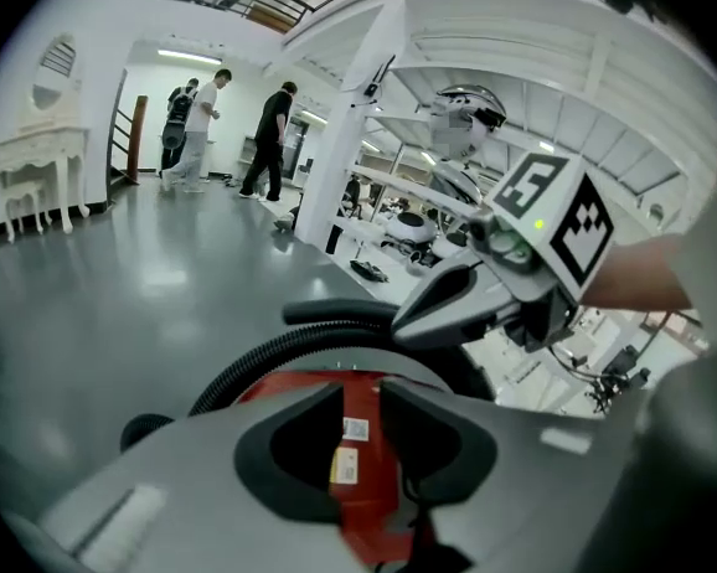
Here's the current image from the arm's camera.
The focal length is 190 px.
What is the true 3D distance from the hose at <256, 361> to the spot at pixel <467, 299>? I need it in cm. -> 22.0 cm.
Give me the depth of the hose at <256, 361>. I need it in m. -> 0.189 m.
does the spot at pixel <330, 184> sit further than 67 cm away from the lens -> Yes.
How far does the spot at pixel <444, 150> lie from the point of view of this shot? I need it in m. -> 0.795 m.
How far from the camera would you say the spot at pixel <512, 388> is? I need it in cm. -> 108.1 cm.
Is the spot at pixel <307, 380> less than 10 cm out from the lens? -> No.
